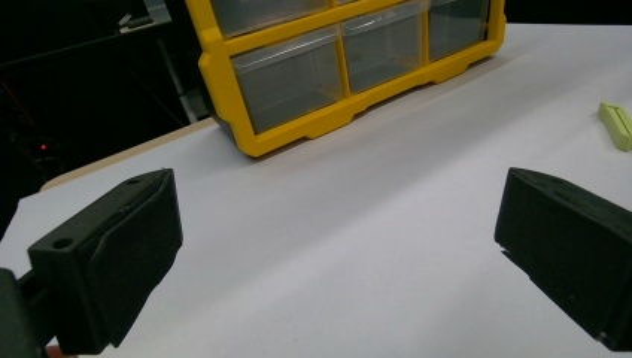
Input: Which is nearer to us in this shot, the clip near <616, 126> or the spot at <528, 46>?
Output: the clip near <616, 126>
Input: Now determine: the spot at <81, 99> or the spot at <580, 308>, which is farther from the camera?
Output: the spot at <81, 99>
Input: Judging by depth only, is the spot at <6, 233> nearer to the viewer than the spot at <201, 224>?
Output: nope
Input: In this picture, how far from the camera is the spot at <234, 319>, in cm?
Output: approx. 18.8 cm
Input: How far away from the viewer does the spot at <102, 42> sit, in cm?
Output: approx. 158.5 cm
